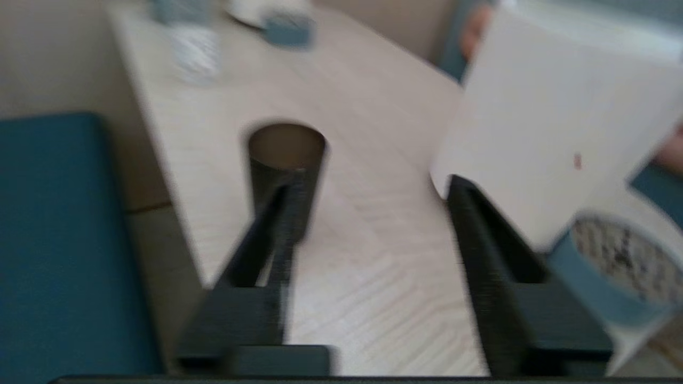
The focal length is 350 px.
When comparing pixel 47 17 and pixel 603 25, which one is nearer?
pixel 603 25

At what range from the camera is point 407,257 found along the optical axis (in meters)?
0.39

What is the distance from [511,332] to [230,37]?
0.89m

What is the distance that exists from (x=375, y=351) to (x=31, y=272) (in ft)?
2.23

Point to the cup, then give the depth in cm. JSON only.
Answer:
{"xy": [286, 147], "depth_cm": 34.7}

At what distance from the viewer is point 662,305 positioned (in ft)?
1.09

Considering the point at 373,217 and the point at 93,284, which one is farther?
the point at 93,284

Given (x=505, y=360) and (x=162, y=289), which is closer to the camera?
(x=505, y=360)

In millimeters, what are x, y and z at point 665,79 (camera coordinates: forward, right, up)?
(279, 262, 96)

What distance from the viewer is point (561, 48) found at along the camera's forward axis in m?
0.29

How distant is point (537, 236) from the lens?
0.40 m

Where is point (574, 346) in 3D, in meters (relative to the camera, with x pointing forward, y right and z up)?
(0.066, 0.045, -0.029)

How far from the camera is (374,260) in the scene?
37.5 centimetres

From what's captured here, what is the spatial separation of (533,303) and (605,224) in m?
0.43

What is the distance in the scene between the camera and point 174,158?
453 mm

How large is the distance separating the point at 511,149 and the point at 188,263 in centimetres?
117.9

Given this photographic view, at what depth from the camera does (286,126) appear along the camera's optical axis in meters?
0.34

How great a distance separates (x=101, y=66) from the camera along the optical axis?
40.10 inches
